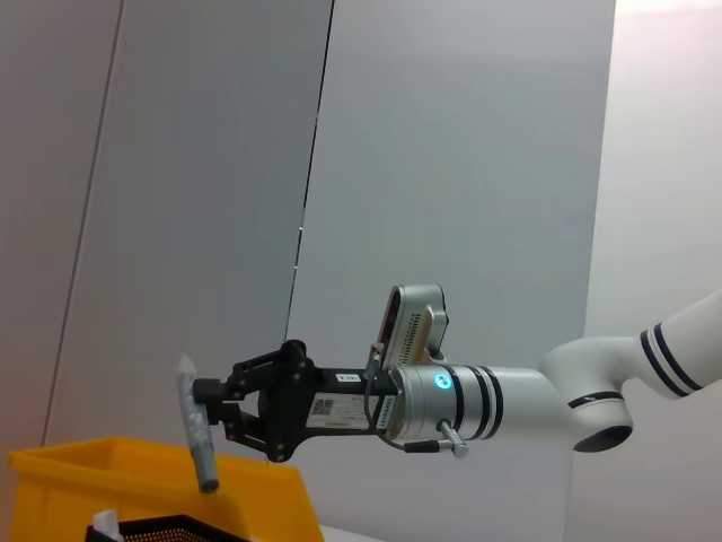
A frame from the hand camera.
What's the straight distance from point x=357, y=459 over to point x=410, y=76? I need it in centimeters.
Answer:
53.6 centimeters or so.
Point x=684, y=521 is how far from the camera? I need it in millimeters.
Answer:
Around 2387 millimeters.
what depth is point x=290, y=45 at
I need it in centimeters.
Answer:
Around 92.5 centimeters.
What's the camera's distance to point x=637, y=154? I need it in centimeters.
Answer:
Depth: 215.6 centimeters.
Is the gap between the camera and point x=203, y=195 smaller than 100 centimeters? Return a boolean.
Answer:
True
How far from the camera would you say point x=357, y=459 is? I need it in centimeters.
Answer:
Maybe 92.5 centimeters.
